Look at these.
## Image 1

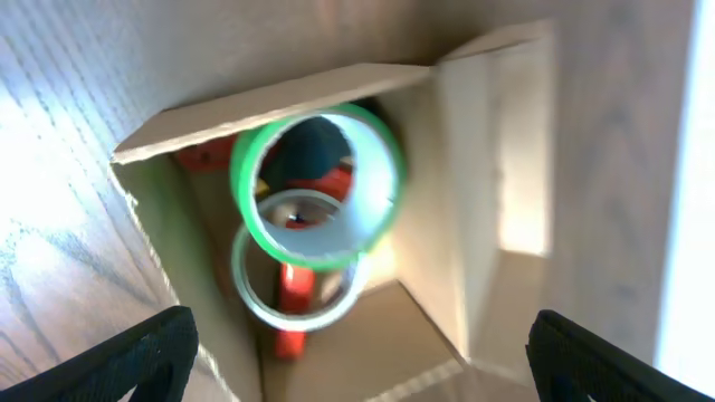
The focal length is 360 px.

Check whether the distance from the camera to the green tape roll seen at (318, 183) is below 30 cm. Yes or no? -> yes
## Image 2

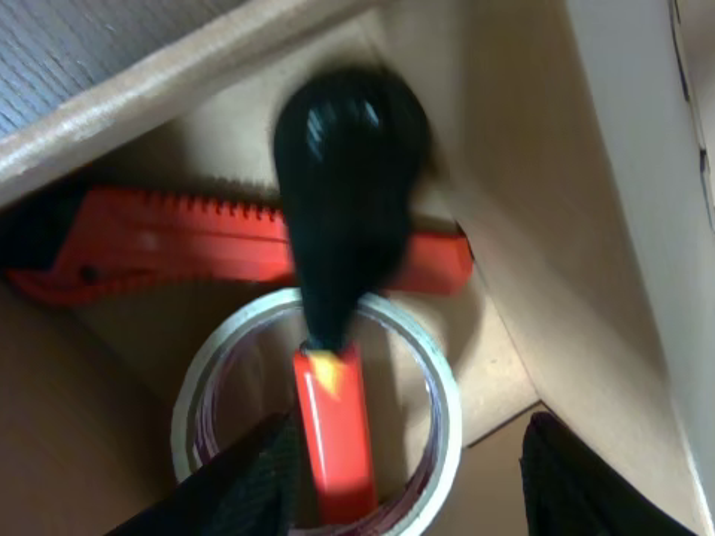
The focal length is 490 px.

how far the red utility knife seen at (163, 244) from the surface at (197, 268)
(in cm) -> 1.2 cm
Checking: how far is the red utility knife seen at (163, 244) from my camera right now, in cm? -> 15.7 cm
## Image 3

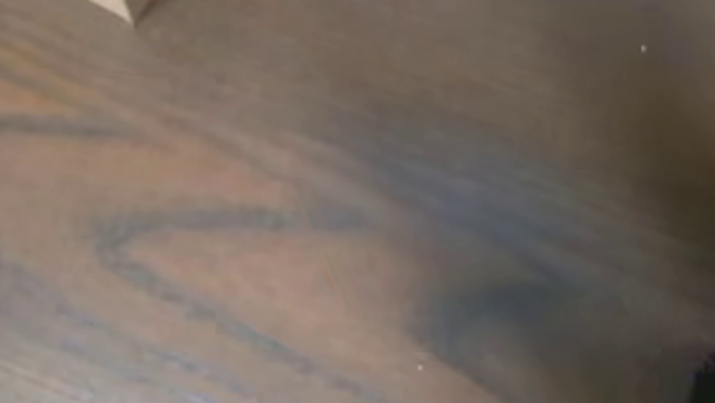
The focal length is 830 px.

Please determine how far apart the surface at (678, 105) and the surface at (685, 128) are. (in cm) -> 1.1 cm
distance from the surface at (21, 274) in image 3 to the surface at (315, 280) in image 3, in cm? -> 12.0 cm
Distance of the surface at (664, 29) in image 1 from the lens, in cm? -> 36.1 cm
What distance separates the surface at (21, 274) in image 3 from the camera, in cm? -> 32.9 cm
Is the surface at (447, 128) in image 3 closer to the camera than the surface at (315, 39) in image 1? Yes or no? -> no
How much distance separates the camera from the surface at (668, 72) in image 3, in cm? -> 37.8 cm
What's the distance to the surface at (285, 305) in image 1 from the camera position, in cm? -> 25.5 cm
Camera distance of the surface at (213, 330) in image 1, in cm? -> 19.4 cm
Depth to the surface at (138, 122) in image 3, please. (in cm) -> 35.2 cm
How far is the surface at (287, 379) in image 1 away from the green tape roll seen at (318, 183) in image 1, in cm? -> 13.9 cm
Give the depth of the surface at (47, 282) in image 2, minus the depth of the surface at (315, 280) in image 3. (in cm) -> -18.5 cm
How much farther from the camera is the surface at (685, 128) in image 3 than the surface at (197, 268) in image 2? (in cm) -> 20.9 cm
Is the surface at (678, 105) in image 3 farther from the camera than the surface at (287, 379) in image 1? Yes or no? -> yes
